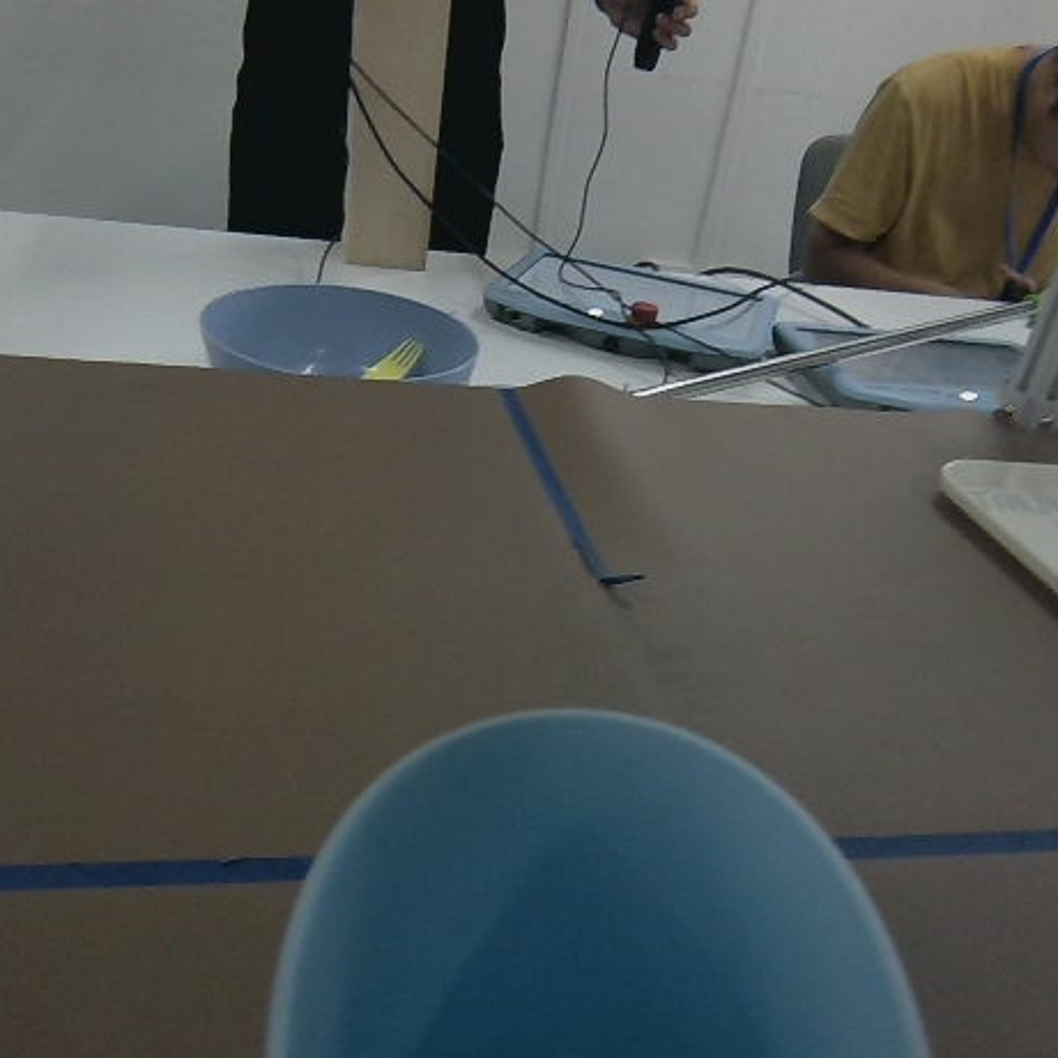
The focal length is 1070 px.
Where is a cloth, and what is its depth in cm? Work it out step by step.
Location: (928, 173)
Endpoints: (868, 108), (1047, 204)
Apparent size = sqrt((1047 - 868)**2 + (204 - 108)**2) = 203 px
Real size ~ 29.8 cm
Depth = focal length * real size / apparent size = 1070 * 29.8 / 203 = 157.1 cm
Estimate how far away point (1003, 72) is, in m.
1.516
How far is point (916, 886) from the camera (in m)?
0.359
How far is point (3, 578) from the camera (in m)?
0.438
